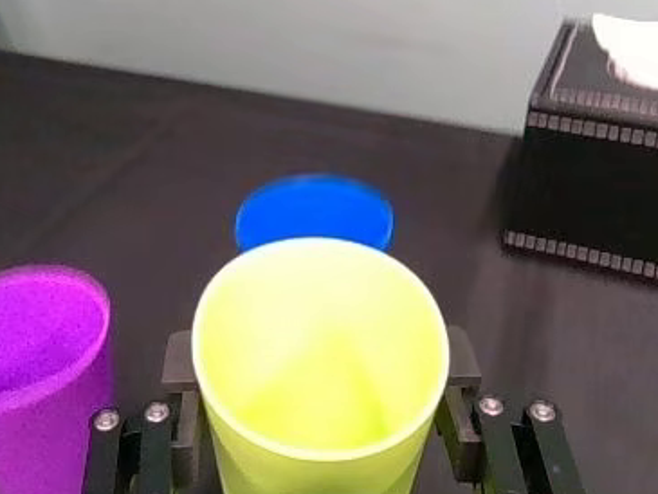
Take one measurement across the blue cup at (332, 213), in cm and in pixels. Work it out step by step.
Real span ≈ 6.4 cm
Endpoints: (237, 213), (393, 213)
Apparent span = 393 − 237 = 156 px
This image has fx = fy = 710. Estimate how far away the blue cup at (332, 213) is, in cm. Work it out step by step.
Distance from the camera = focal length × real span / apparent span = 710 × 6.4 / 156 = 29.1 cm
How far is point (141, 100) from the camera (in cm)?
58.5
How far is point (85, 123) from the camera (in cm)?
55.4
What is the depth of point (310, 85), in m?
0.876
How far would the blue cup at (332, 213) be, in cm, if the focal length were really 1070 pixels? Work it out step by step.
Distance from the camera = focal length × real span / apparent span = 1070 × 6.4 / 156 = 43.9 cm
